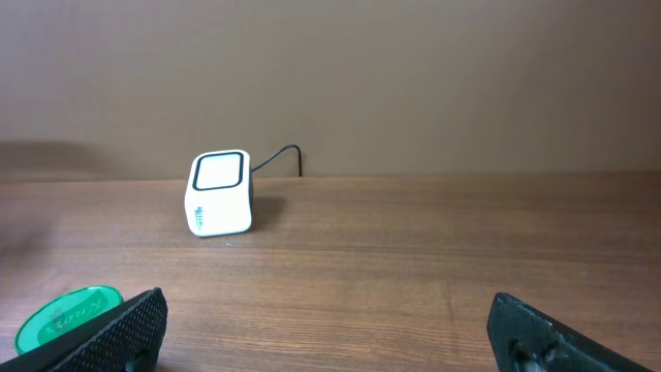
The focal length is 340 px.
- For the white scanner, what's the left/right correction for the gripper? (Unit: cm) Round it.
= 15 left
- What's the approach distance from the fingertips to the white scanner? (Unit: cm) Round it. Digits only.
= 35
